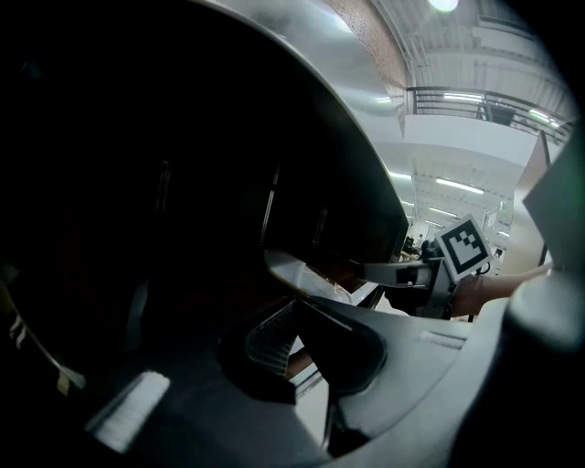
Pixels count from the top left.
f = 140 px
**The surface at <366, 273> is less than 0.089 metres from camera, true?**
No.

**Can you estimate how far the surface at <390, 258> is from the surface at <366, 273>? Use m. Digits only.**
0.447

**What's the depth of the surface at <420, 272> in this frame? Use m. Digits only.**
0.148

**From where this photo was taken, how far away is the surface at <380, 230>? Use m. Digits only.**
0.569

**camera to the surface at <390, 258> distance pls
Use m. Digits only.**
0.521

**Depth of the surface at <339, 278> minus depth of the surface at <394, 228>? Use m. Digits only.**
-0.093

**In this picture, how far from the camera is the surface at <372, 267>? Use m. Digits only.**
0.190

